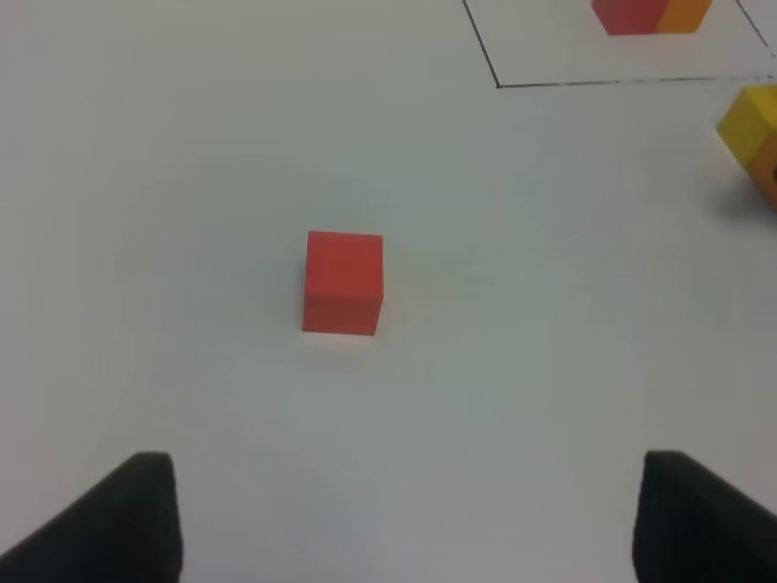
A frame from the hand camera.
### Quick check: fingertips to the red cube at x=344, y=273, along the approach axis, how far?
Approximately 9.7 inches.

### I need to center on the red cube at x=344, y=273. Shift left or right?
Left.

